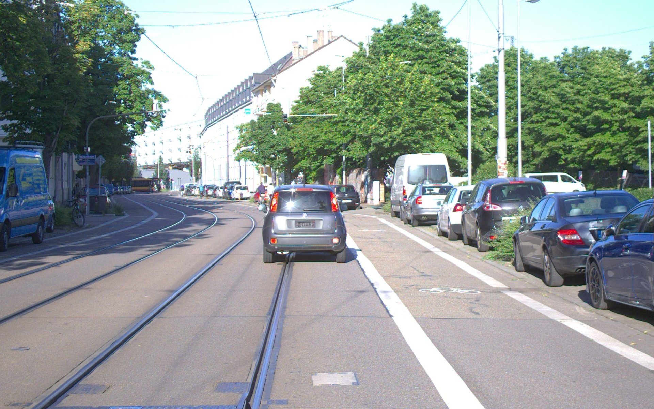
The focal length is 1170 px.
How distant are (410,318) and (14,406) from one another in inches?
251

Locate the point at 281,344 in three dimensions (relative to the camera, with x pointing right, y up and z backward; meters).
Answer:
(-0.42, -1.38, -11.30)

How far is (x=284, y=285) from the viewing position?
17981 mm

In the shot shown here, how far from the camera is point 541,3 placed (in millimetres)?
45229

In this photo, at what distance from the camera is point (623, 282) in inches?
557

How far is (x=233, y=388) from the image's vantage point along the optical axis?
903 cm

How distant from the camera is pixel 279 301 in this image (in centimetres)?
1564

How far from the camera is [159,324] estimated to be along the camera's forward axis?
13549mm

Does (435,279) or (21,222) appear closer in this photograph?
(435,279)

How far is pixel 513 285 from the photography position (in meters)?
19.0

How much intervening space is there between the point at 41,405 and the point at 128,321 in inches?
201

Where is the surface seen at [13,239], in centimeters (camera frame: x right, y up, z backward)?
(-760, -96, -2852)

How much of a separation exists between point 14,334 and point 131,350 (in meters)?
1.83

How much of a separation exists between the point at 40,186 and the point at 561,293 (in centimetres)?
1789

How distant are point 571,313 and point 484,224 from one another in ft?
39.1

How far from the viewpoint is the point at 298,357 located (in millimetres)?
10573

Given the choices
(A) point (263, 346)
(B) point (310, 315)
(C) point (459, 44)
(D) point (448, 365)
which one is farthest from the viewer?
(C) point (459, 44)

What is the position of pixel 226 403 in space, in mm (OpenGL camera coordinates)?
(-709, -1447, -8386)

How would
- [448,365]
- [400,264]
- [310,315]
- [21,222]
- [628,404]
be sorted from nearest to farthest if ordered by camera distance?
[628,404] < [448,365] < [310,315] < [400,264] < [21,222]

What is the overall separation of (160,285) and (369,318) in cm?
549

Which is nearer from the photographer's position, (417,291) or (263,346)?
(263,346)

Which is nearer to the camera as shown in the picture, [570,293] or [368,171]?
[570,293]

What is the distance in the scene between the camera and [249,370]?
9.81m
